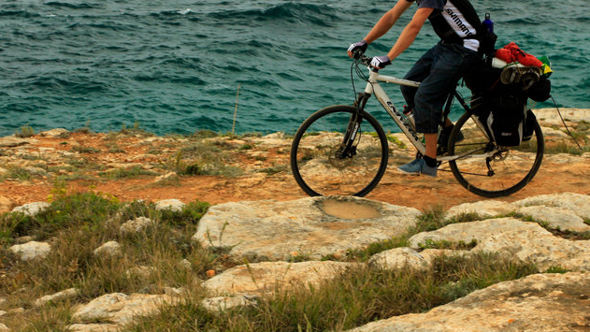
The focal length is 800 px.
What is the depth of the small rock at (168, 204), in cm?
736.7
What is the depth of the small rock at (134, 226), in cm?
690.2
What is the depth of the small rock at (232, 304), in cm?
512.7
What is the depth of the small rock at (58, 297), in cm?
580.9
